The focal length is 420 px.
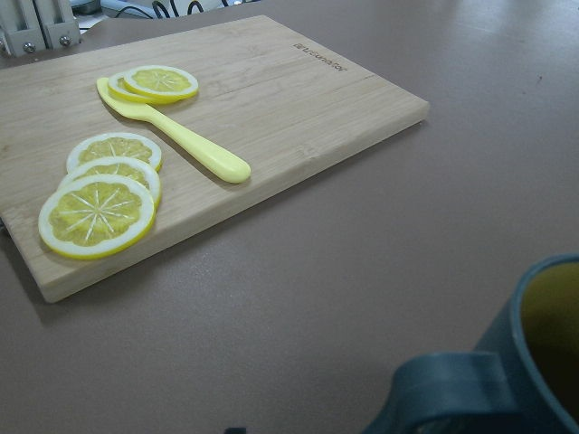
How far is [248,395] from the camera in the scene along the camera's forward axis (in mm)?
190

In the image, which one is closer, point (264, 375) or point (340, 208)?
point (264, 375)

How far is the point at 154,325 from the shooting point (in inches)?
8.30

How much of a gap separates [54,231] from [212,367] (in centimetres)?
10.7

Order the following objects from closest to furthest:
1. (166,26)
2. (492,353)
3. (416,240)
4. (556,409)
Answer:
1. (556,409)
2. (492,353)
3. (416,240)
4. (166,26)

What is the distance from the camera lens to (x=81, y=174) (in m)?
0.25

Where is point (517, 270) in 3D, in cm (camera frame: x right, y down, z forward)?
(14.1, 3.2, 26.0)

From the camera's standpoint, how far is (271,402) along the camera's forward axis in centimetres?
18.9

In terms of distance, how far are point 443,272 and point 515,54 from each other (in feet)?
1.30

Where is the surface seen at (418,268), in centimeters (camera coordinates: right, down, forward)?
(7.7, 2.9, 25.4)

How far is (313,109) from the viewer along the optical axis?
0.34 m

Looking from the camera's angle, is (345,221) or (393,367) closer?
(393,367)

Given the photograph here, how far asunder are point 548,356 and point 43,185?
27.5 cm

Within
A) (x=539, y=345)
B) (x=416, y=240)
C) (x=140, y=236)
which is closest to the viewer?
(x=539, y=345)

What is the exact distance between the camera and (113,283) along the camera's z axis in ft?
0.74

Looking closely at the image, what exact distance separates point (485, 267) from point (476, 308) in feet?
0.11

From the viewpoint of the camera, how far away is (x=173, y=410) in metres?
0.18

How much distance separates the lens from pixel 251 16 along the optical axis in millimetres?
519

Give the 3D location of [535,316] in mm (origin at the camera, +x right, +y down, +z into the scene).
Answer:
(89, 35, 153)

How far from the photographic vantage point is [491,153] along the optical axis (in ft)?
1.15

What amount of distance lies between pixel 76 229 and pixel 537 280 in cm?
21.0

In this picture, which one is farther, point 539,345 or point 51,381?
point 51,381

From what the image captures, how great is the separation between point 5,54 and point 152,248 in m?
0.29
